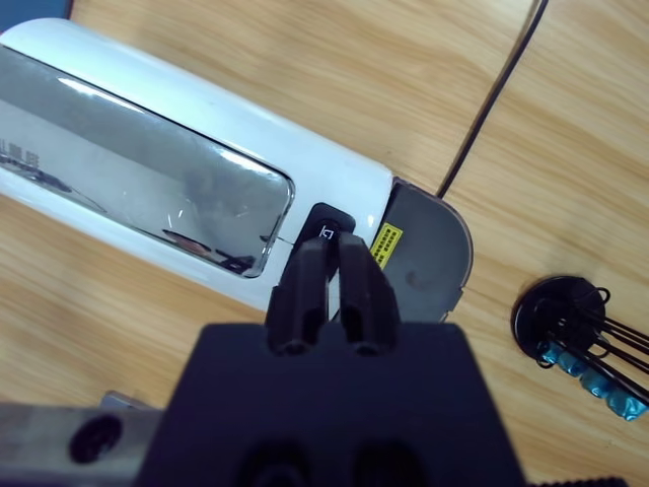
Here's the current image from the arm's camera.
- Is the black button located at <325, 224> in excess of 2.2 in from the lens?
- yes
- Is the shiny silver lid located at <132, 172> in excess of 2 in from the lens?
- yes
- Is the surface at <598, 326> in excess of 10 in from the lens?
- yes
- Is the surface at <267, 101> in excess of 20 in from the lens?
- no
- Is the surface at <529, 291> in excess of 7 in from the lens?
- yes
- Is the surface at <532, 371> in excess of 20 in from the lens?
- no
